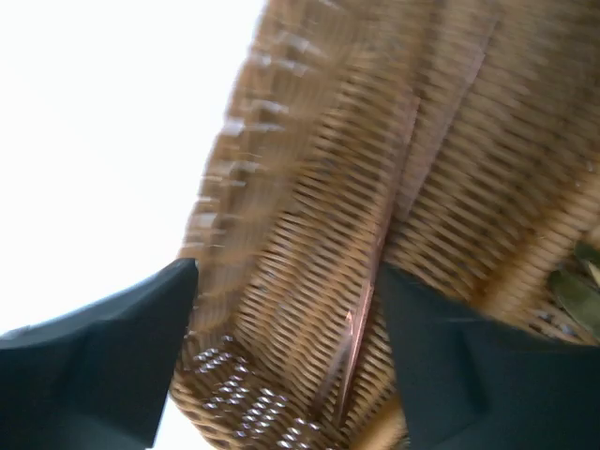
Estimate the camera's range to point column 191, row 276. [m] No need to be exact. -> roughly 0.16 m
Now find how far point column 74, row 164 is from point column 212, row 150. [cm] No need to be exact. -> roughly 23 cm
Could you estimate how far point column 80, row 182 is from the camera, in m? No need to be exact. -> roughly 0.33 m
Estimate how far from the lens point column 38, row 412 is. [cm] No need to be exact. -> roughly 7 cm
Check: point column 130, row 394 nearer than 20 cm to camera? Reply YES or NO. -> YES
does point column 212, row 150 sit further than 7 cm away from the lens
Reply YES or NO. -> YES
